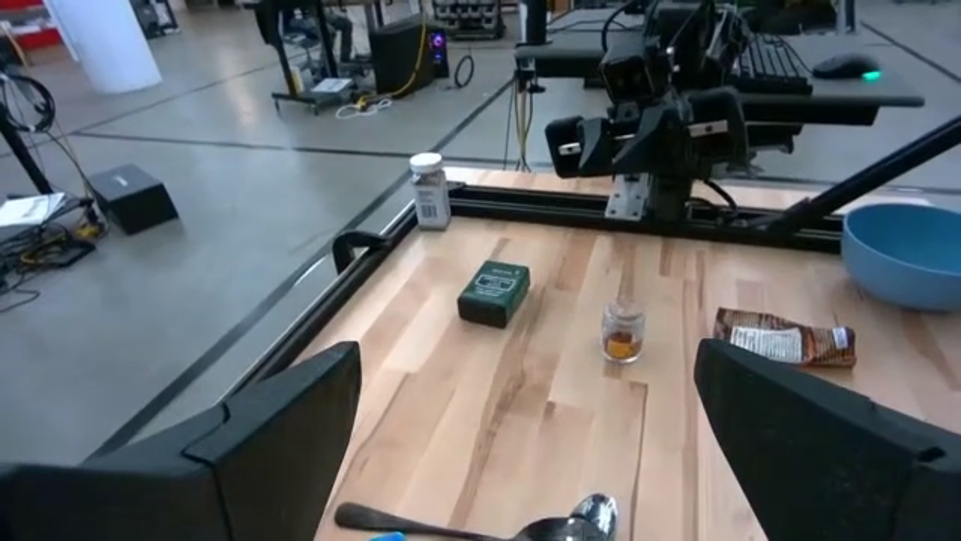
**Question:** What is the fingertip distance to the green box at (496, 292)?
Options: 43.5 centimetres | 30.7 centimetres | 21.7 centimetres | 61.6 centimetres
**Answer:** 43.5 centimetres

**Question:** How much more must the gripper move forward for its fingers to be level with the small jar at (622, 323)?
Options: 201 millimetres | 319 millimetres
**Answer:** 319 millimetres

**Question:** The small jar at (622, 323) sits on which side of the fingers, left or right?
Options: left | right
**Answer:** right

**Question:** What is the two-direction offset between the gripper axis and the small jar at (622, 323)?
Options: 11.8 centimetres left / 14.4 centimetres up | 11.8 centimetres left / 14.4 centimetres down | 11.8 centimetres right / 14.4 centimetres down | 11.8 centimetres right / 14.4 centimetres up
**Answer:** 11.8 centimetres right / 14.4 centimetres down

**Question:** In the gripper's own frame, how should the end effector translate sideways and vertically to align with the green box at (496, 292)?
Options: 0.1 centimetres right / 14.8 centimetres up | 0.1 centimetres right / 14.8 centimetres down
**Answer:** 0.1 centimetres right / 14.8 centimetres down

